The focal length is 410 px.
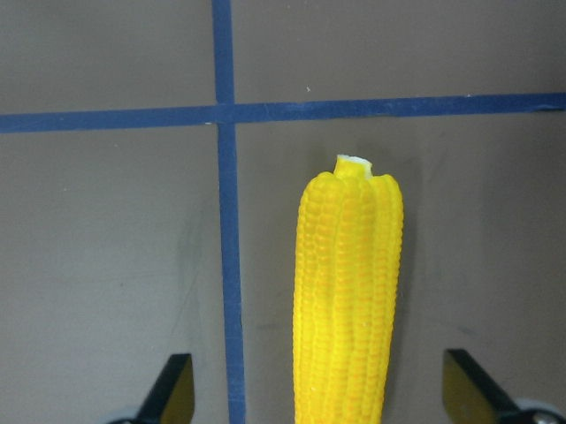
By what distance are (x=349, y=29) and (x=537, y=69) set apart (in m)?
0.100

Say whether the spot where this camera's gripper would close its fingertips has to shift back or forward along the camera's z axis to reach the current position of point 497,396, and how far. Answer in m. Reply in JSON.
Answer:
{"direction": "back", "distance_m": 0.048}

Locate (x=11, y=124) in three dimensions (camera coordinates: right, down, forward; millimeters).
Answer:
(-148, -49, 222)

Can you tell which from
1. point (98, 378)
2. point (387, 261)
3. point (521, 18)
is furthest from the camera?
point (98, 378)

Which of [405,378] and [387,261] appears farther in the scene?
[405,378]

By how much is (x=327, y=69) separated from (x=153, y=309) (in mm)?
162

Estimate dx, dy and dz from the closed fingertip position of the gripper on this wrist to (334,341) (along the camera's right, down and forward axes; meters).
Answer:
(0.010, -0.001, 0.020)

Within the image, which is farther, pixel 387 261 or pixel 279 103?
pixel 279 103

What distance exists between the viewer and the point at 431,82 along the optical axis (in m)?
0.214

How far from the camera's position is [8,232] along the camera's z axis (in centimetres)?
22.8

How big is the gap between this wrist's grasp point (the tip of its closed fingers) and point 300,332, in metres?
0.032

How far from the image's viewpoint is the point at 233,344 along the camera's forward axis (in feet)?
0.756

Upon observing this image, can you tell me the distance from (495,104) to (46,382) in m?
0.293

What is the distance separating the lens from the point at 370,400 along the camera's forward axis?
0.188 m

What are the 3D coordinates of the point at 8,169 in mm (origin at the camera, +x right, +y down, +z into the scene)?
(-151, -24, 225)

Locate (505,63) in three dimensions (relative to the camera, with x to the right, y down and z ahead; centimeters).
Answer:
(11.5, -7.8, 21.2)

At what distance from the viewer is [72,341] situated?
0.233 meters

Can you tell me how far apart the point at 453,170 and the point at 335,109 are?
71 mm

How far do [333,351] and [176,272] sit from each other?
0.098 m

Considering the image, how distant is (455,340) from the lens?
0.744ft

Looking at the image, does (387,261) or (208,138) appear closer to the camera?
(387,261)

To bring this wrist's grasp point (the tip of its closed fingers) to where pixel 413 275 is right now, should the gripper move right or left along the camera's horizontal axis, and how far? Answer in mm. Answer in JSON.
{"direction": "right", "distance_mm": 58}

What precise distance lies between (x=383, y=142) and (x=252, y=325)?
123 mm

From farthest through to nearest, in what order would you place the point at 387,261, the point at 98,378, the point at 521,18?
the point at 98,378 > the point at 521,18 > the point at 387,261

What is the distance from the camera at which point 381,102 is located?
21.5cm

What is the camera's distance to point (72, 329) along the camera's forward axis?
232 millimetres

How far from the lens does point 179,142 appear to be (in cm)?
22.1
